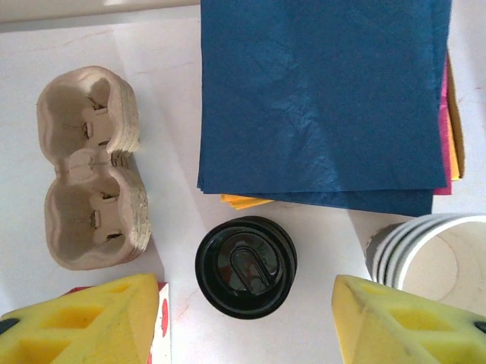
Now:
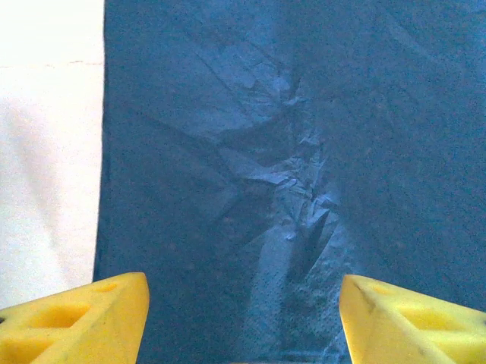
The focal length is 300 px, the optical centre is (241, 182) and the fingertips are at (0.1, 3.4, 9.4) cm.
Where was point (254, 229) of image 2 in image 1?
[273, 132]
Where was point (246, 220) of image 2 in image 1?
[269, 127]
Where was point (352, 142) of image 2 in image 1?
[326, 84]
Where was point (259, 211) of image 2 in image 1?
[275, 123]
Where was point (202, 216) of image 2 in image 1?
[248, 127]
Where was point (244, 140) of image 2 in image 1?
[268, 89]
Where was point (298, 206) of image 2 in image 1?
[295, 119]
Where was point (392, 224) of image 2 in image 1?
[350, 127]
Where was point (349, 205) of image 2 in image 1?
[324, 117]
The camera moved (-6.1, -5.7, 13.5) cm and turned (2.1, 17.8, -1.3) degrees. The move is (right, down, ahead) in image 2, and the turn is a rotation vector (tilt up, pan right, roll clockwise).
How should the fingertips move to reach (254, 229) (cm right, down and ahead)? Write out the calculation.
Match in image 1: (273, 132)
Lens distortion: small
With the camera's turn undone = (273, 132) rotated by (-2.1, -17.8, 1.3) degrees = (180, 142)
Parallax in y = 142 - 229 = -87 px
Pixels from centre = 142 - 182 = -40 px
Depth = (focal length · move down - pixels from centre · move ahead) / parallax = (300 · (-5.7) - (-40) · 13.5) / (-87) = (-1710 - (-540)) / (-87) = -1170 / (-87) = 13.4 cm
Right of the camera = (x - centre x) · depth / focal length = (254 - 241) · 13.4 / 300 = 0.6 cm
Down from the camera = (y - centre y) · depth / focal length = (229 - 182) · 13.4 / 300 = 2.1 cm
Offset = (right, down, depth) - fingertips = (0.6, 2.1, 13.4) - (0.1, 3.4, 9.4) = (0.5, -1.3, 4.0) cm
Would closing now pinch that exact spot? no
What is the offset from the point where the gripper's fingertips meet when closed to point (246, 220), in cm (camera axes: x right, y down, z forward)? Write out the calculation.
Match in image 1: (269, 127)
Lens distortion: small
With the camera's turn undone = (269, 127) rotated by (-2.1, -17.8, 1.3) degrees = (176, 137)
Parallax in y = 137 - 220 = -83 px
Pixels from centre = 137 - 182 = -45 px
Depth = (focal length · move down - pixels from centre · move ahead) / parallax = (300 · (-5.7) - (-45) · 13.5) / (-83) = (-1710 - (-607.5)) / (-83) = -1102.5 / (-83) = 13.3 cm
Right of the camera = (x - centre x) · depth / focal length = (246 - 241) · 13.3 / 300 = 0.2 cm
Down from the camera = (y - centre y) · depth / focal length = (220 - 182) · 13.3 / 300 = 1.7 cm
Offset = (right, down, depth) - fingertips = (0.2, 1.7, 13.3) - (0.1, 3.4, 9.4) = (0.1, -1.7, 3.9) cm
Would closing now pinch that exact spot? no
